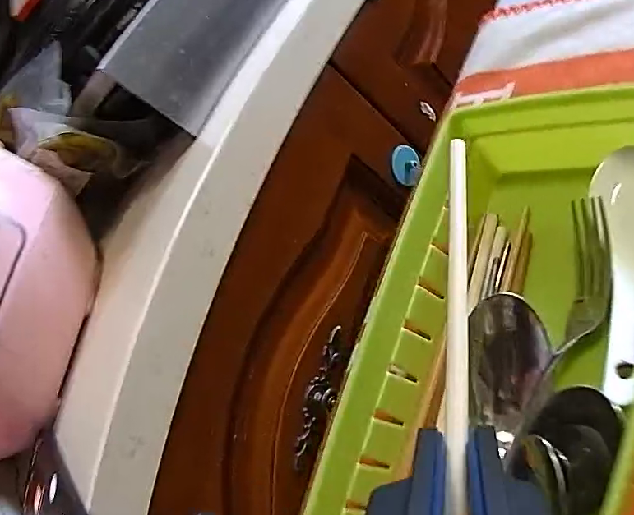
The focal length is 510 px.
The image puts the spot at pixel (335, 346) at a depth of 374 mm.
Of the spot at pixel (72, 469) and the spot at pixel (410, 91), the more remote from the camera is the spot at pixel (410, 91).
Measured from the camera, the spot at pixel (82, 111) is 348 mm away.
